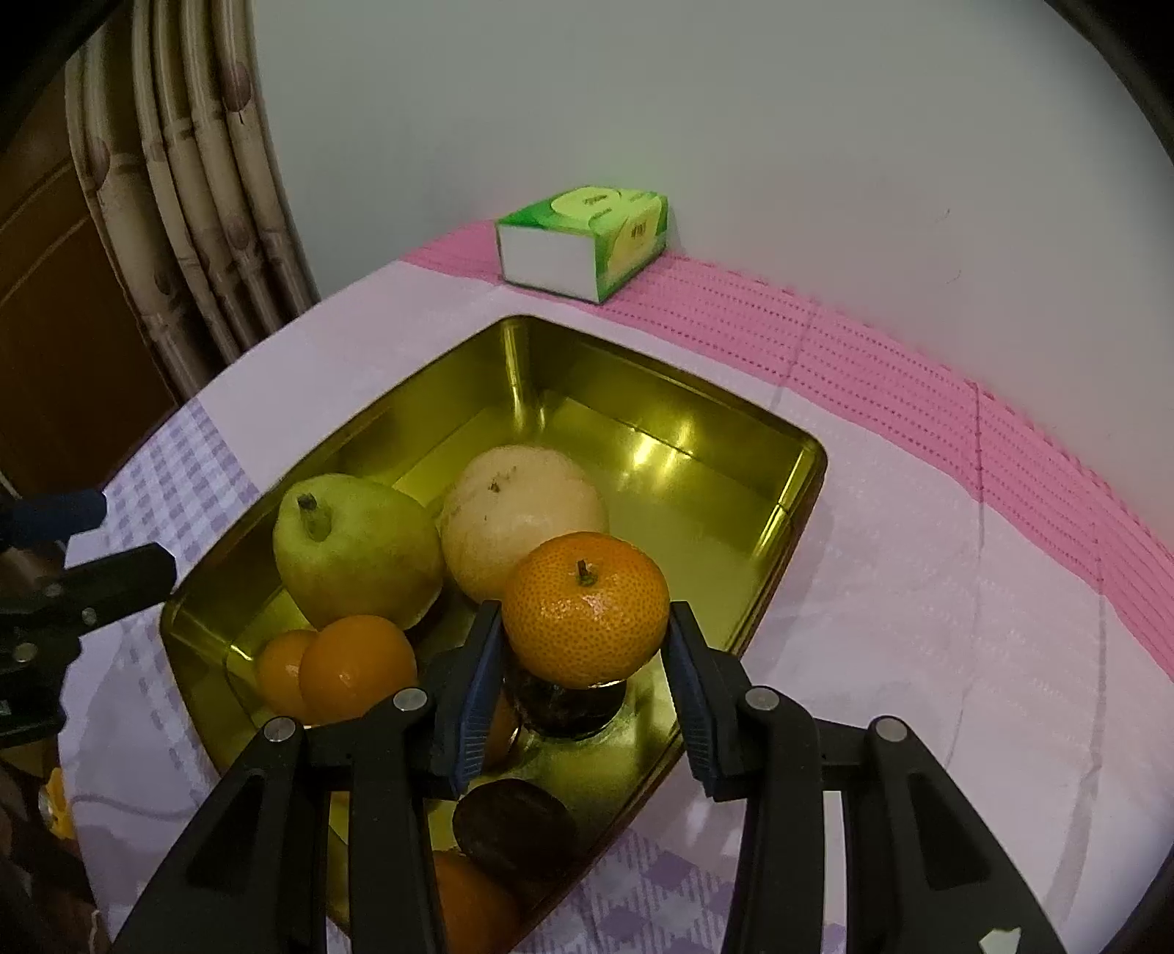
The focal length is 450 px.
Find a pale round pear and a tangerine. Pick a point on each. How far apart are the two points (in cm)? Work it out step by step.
Pale round pear: pixel (522, 507), depth ≈ 15.0 cm
Tangerine: pixel (588, 610), depth ≈ 9.8 cm
Gap in the image plane ≈ 3.0 cm
Depth gap = 15.0 − 9.8 = 5.2 cm
Straight-line distance = √(gap in the image plane² + depth gap²) = √(3.0² + 5.2²) = 6.0 cm
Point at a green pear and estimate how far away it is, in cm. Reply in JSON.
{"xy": [360, 551], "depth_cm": 13.0}
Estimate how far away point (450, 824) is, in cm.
12.3
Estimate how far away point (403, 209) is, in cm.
54.1
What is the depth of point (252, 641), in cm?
16.1
